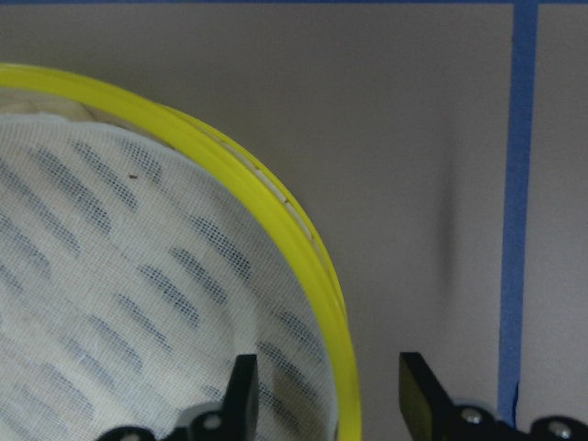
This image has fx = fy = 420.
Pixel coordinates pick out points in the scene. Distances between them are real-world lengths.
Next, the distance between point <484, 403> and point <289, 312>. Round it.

10 cm

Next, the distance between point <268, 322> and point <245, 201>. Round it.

6 cm

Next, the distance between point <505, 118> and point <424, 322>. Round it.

10 cm

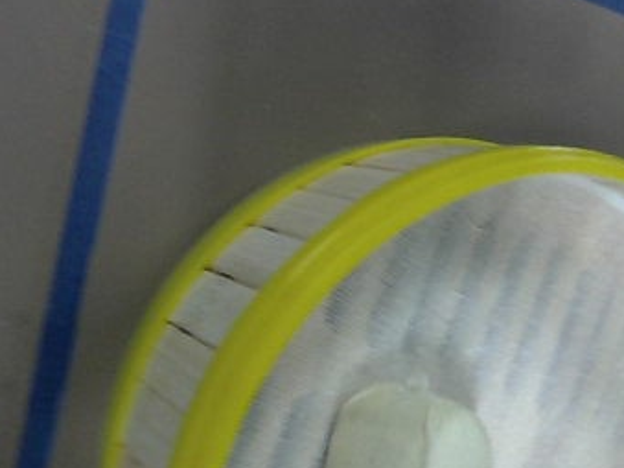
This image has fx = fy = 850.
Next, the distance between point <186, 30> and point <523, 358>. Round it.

15 cm

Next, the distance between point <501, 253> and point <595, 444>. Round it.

8 cm

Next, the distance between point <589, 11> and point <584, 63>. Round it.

2 cm

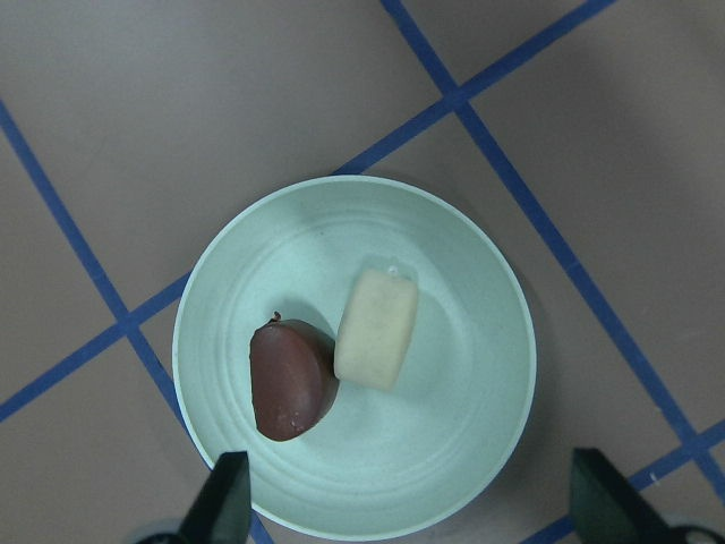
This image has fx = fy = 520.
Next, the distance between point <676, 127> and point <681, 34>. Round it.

5 cm

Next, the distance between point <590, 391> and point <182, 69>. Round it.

31 cm

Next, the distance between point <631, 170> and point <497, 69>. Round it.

9 cm

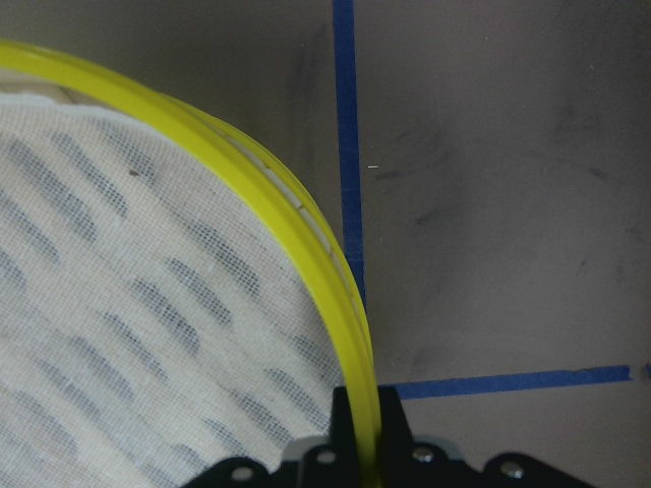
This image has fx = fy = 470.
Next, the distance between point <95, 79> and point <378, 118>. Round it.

15 cm

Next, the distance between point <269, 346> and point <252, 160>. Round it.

7 cm

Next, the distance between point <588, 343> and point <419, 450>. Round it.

19 cm

